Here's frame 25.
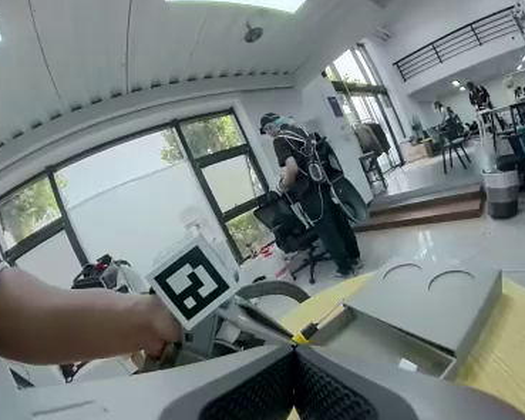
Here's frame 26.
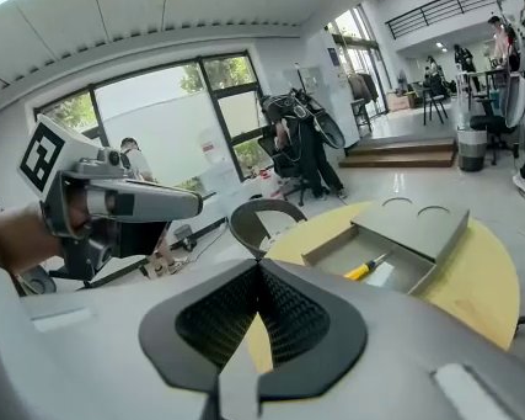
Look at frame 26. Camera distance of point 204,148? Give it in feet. Point 204,148 sits about 7.3 feet away.
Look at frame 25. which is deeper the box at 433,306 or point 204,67 It's point 204,67.
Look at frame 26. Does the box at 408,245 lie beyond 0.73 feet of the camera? yes
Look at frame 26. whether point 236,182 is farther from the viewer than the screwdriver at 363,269 yes
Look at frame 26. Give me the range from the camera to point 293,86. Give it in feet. About 7.7 feet from the camera.
